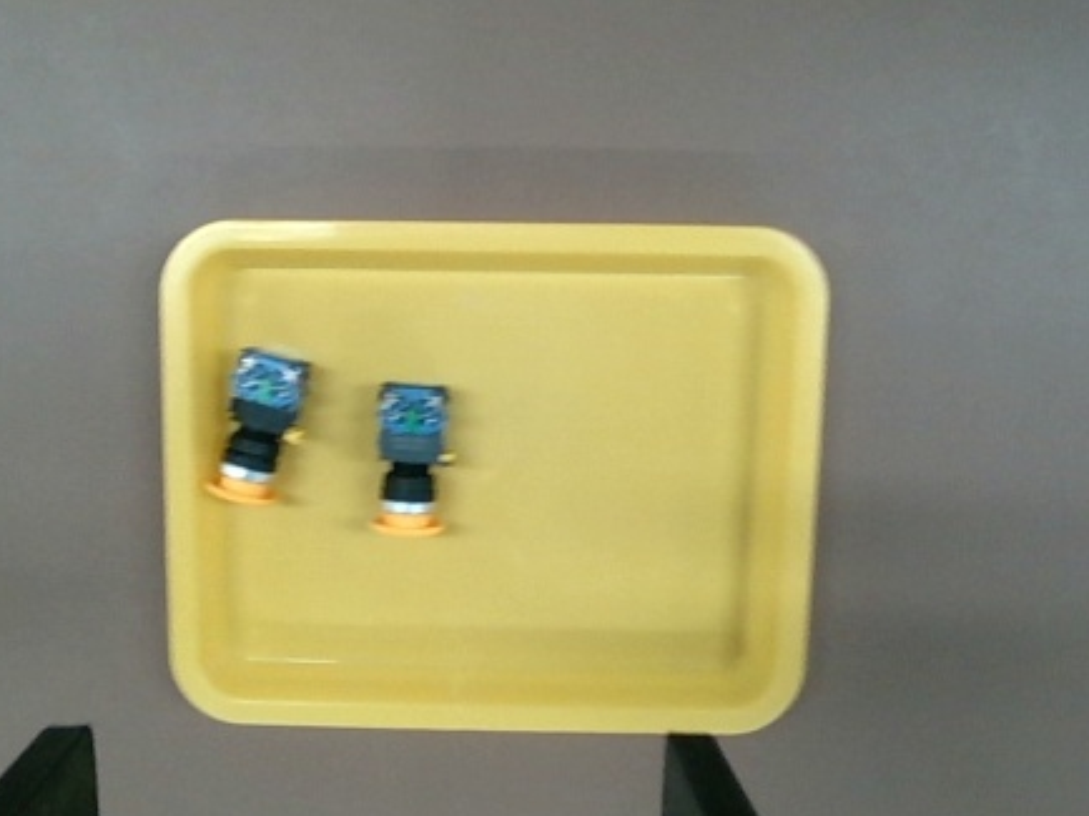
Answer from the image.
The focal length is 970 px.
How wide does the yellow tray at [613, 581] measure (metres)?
roughly 0.328 m
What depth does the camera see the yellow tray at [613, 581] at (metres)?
roughly 0.530 m
